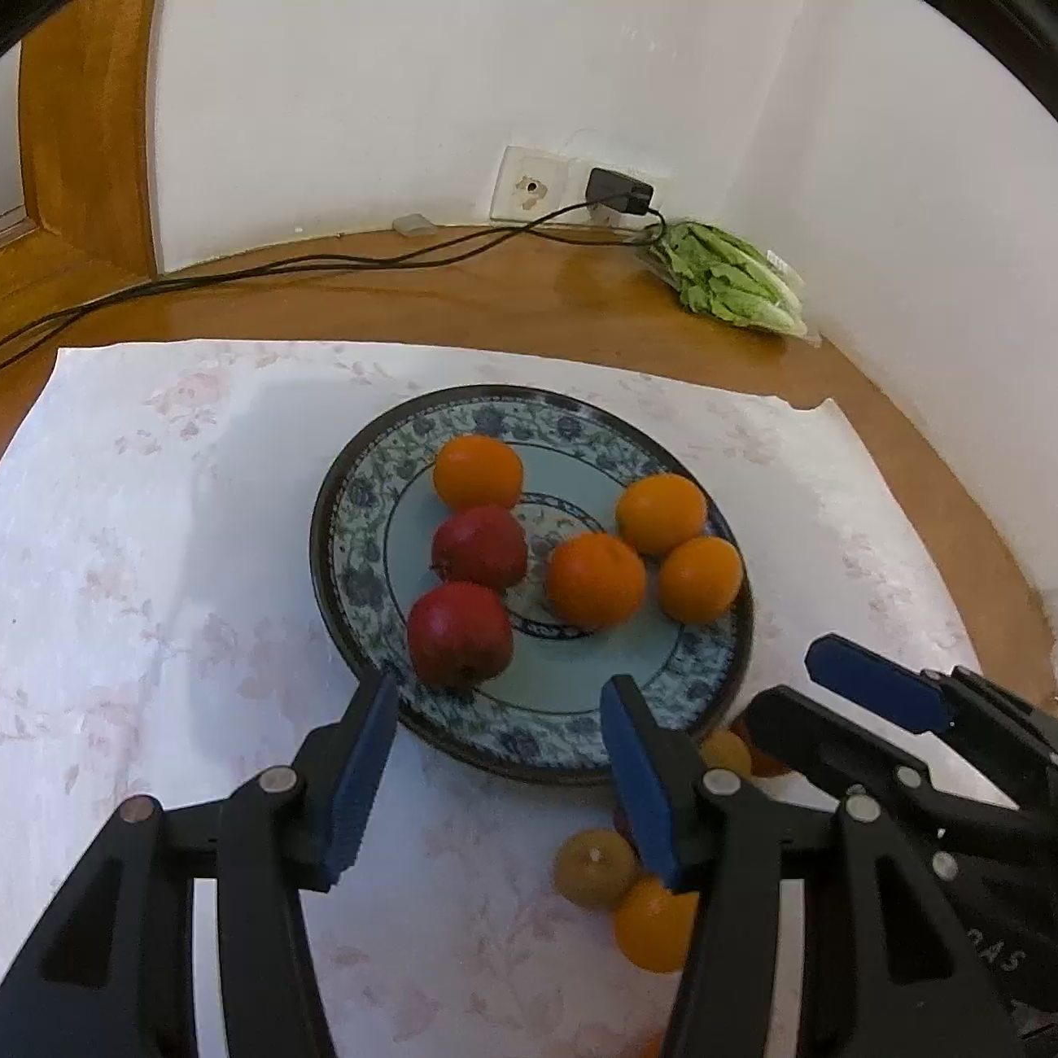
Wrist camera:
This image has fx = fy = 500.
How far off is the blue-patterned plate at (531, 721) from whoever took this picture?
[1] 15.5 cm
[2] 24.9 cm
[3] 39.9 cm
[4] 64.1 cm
1
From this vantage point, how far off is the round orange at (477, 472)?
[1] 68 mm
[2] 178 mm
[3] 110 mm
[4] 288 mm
2
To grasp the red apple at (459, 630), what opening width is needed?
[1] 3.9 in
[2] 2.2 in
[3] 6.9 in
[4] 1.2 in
4
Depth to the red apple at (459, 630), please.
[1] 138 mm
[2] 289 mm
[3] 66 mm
1
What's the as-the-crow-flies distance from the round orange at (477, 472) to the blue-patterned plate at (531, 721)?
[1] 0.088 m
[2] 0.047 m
1
